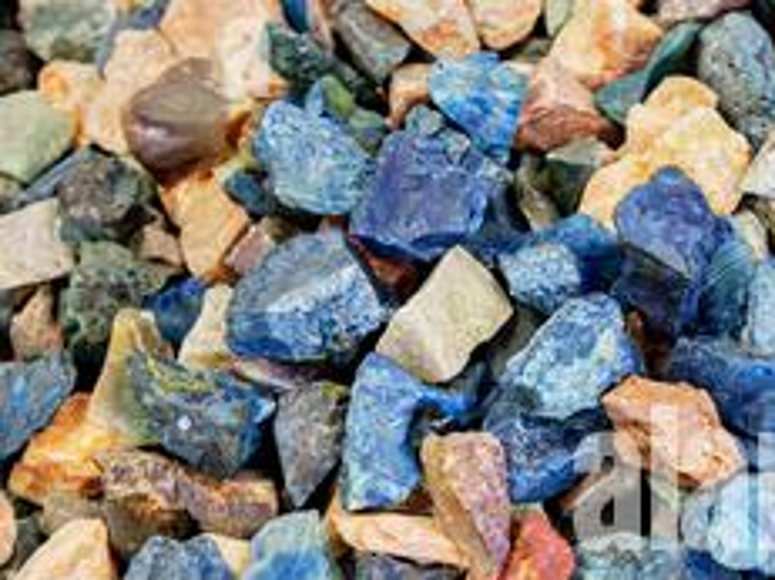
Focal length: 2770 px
1. Width of the dark blue stone at x=665, y=249 greater than 3 centimetres?
1. No
2. Yes
1. No
2. Give me the range from the camera to the dark blue stone at x=665, y=249.
1. 38.5 centimetres
2. 24.2 centimetres
1. 38.5 centimetres
